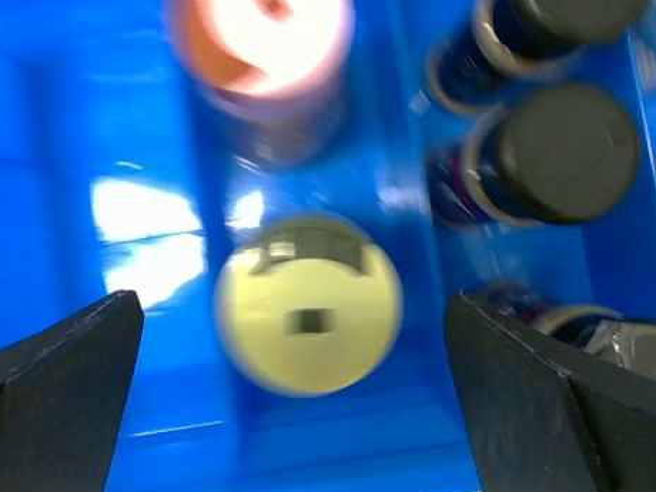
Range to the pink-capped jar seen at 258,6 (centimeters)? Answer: Looks like 14.6cm.
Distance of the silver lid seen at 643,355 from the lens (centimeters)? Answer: About 15.2cm.
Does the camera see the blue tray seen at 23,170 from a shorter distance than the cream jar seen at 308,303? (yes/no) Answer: no
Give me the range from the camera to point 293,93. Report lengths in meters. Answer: Around 0.152m.
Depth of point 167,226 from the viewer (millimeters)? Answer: I'd say 252mm.
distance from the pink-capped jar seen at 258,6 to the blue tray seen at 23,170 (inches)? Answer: approx 5.6in
